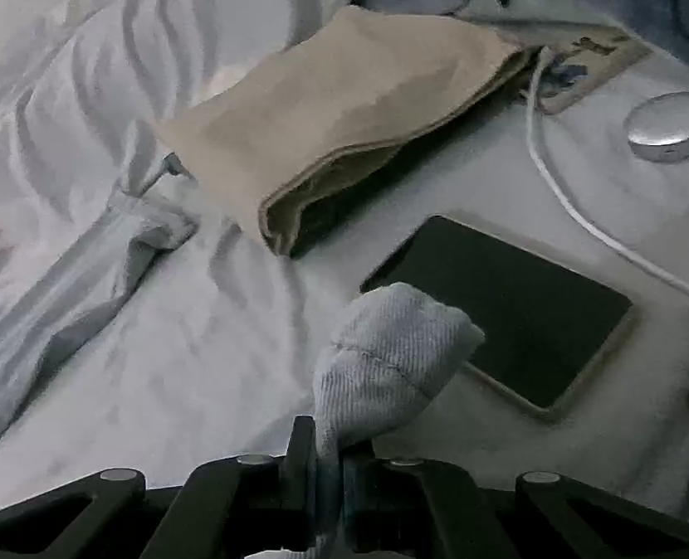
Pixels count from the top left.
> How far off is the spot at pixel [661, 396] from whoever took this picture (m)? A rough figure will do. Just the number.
0.25
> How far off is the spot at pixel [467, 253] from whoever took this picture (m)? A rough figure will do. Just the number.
0.37
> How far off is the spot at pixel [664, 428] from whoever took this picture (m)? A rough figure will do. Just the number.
0.25
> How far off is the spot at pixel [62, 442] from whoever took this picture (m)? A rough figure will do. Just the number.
0.45
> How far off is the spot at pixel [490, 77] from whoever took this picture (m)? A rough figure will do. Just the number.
0.44
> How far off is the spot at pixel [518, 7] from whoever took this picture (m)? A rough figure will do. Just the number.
0.52
